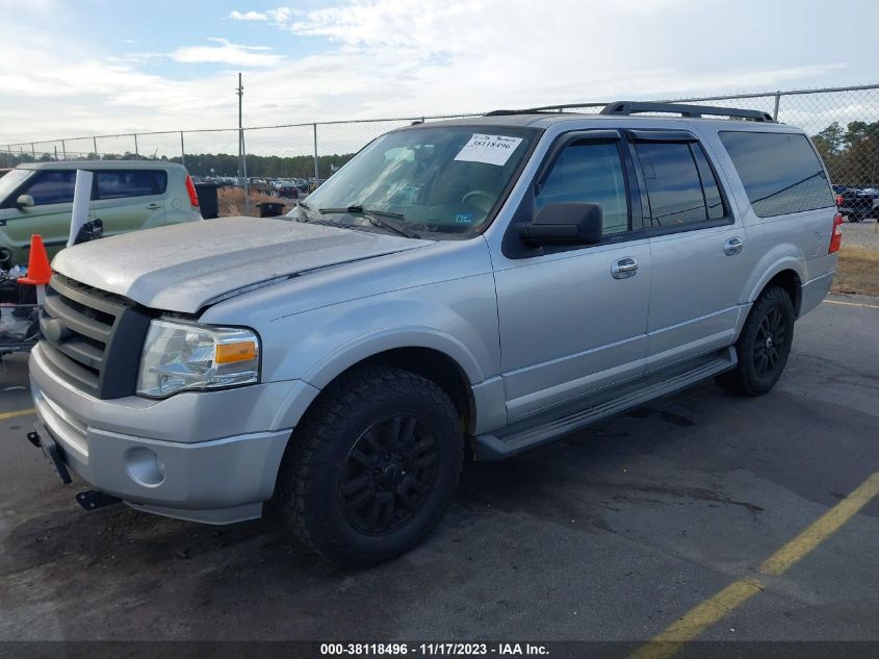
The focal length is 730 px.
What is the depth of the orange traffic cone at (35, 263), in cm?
534.8
